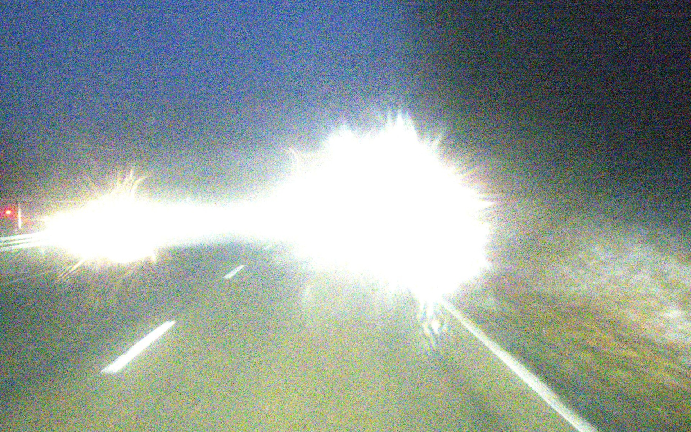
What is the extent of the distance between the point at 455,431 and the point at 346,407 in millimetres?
1117

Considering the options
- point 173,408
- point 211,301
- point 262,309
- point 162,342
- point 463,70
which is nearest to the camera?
point 173,408

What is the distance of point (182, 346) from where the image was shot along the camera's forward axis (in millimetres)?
11946

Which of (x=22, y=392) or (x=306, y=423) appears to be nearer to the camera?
(x=306, y=423)

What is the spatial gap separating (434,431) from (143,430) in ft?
6.26

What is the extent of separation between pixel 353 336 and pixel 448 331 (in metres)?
1.17

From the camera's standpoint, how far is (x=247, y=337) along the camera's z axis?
1321cm

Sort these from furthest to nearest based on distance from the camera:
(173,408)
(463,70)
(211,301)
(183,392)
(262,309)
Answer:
(463,70), (211,301), (262,309), (183,392), (173,408)

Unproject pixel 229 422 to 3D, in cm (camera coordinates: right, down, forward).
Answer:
(-77, 143, 840)

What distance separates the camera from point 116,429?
8011mm

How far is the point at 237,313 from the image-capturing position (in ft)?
52.8

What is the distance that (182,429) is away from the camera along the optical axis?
8180 mm

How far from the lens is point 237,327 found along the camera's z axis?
14.2 metres

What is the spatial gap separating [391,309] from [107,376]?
6696 mm

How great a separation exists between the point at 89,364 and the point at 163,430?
3.12 m

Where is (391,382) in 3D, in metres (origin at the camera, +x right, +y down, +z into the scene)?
(0.40, 1.40, 10.15)

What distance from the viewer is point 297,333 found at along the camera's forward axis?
45.0 ft

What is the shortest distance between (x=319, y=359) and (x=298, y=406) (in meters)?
2.48

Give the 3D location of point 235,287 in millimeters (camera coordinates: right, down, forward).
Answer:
(-1733, 1211, 19880)

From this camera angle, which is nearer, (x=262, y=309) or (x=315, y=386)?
(x=315, y=386)

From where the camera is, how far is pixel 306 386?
9925 millimetres

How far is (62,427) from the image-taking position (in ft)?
26.7
